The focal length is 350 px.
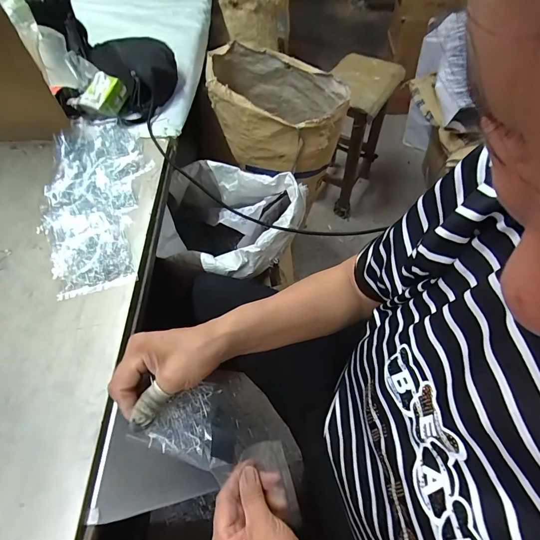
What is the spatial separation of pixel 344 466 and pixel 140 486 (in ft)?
0.689

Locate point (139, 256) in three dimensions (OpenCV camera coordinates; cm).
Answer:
(-18.1, -1.8, 48.1)

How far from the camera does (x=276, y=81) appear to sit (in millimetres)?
1069

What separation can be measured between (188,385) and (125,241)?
25.9cm

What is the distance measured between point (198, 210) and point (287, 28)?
175.3 cm

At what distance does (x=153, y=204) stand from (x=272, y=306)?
0.277m

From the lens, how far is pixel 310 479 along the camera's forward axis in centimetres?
45.5

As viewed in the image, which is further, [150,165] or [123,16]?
[123,16]

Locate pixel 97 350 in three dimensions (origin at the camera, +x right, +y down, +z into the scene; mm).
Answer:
(-198, 92, 396)

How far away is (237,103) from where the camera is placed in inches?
32.62

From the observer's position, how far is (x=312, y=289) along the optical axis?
1.362ft

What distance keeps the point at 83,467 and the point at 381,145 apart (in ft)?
7.451

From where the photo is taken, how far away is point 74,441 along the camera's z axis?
34.3 centimetres

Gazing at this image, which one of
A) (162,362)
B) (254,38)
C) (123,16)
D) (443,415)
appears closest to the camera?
(443,415)

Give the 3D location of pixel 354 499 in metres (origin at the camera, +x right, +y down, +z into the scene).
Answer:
(0.081, 0.221, 0.332)

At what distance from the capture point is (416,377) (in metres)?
0.270

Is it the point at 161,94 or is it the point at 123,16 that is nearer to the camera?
the point at 161,94

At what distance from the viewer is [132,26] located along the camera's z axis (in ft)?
3.193

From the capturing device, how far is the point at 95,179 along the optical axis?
540 mm

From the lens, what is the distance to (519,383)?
0.191m

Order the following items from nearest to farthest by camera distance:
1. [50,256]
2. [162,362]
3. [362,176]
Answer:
[162,362], [50,256], [362,176]

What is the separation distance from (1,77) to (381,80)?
1181 millimetres

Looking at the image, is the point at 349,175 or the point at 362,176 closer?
the point at 349,175
